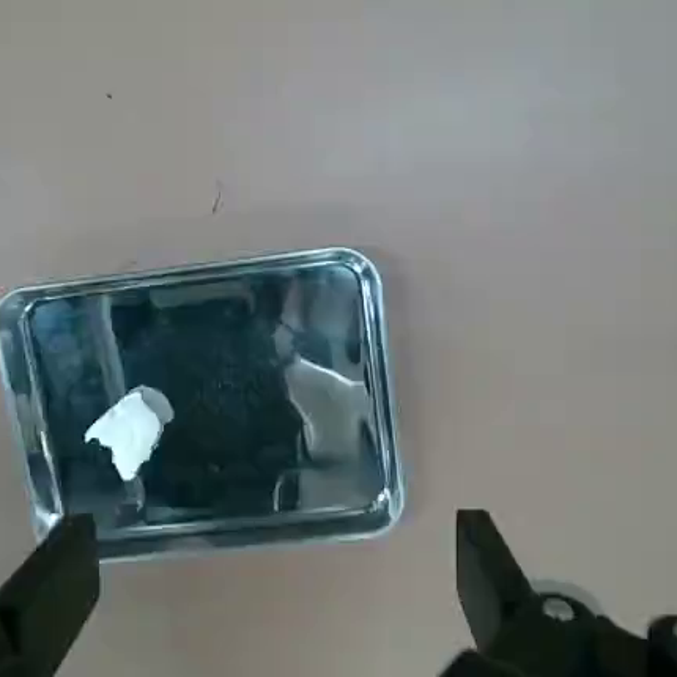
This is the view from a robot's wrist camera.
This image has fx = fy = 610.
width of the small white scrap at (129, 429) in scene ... 4.0 centimeters
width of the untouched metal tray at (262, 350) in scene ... 26.7 centimeters
